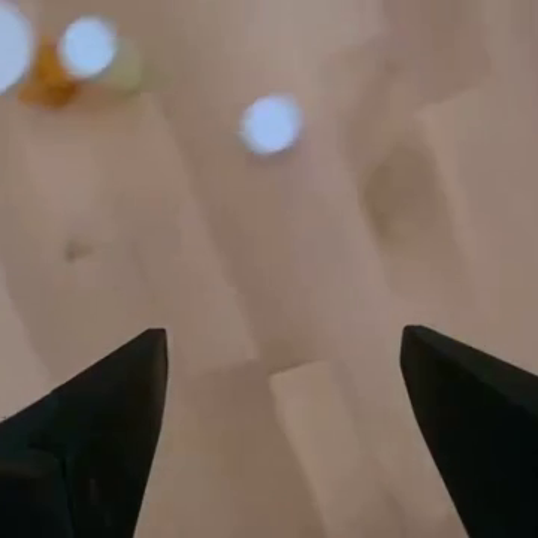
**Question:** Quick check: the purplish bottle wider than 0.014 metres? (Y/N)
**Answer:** Y

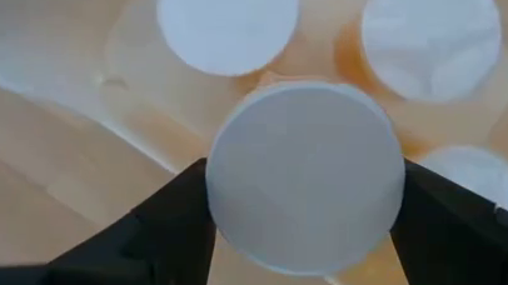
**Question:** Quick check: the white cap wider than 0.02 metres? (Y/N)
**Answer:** Y

